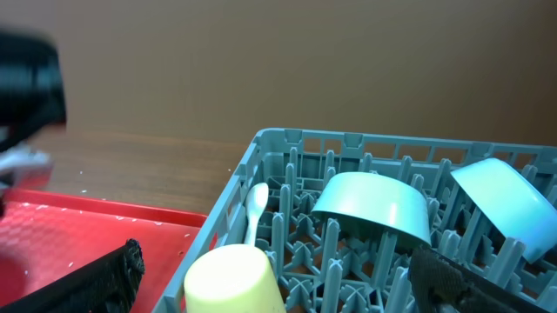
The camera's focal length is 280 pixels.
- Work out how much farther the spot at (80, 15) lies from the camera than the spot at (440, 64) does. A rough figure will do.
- 8 cm farther.
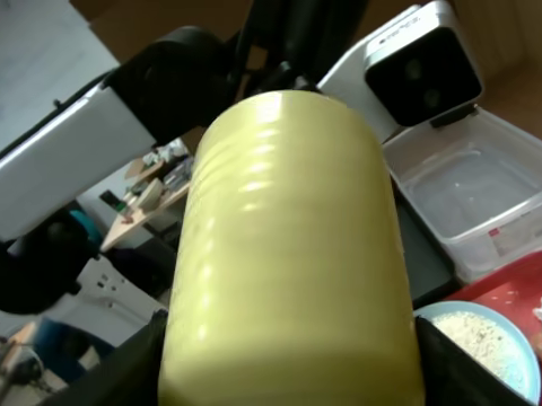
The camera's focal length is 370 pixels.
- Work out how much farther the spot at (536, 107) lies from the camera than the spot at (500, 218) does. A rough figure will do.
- 24 cm farther.
